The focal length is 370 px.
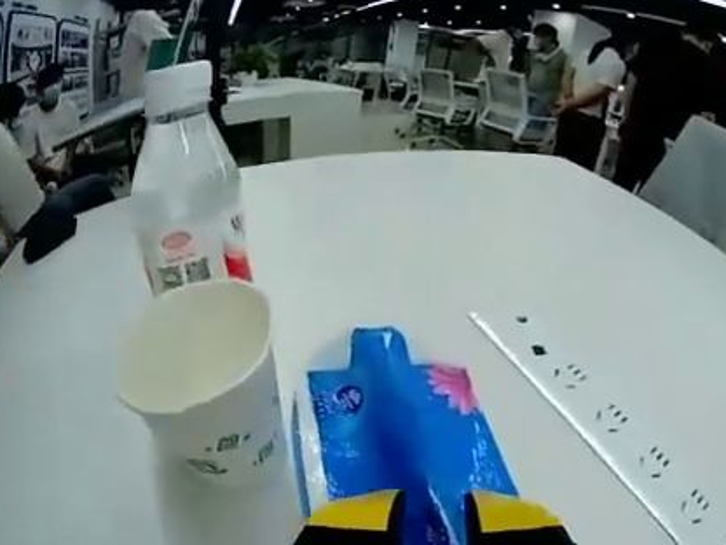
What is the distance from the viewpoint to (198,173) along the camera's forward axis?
14.9cm

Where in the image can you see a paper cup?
(201, 374)

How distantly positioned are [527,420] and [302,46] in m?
5.787

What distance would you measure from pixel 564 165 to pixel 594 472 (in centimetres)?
83.7

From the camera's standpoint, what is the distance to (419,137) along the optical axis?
3917mm

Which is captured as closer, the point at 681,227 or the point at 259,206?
the point at 259,206

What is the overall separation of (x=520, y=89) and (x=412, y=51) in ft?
10.341

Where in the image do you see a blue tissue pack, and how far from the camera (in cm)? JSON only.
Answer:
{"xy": [405, 444], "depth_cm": 15.1}

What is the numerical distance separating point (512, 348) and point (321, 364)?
0.139m

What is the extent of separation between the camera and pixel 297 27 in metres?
4.511

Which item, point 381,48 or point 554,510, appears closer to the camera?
point 554,510

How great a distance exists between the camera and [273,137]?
6.920 feet

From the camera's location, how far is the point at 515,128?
8.943 feet

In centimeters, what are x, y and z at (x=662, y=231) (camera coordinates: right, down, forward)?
(54.2, -10.1, 52.2)

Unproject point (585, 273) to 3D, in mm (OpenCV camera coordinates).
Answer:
(242, -6, 356)

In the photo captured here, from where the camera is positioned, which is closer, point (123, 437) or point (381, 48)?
point (123, 437)

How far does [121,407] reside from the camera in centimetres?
20.0

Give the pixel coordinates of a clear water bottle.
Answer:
(187, 182)

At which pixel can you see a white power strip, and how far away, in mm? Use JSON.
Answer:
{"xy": [606, 418], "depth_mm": 195}

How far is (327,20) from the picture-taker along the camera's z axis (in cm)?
454.6

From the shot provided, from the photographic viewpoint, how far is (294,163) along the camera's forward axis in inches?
24.51
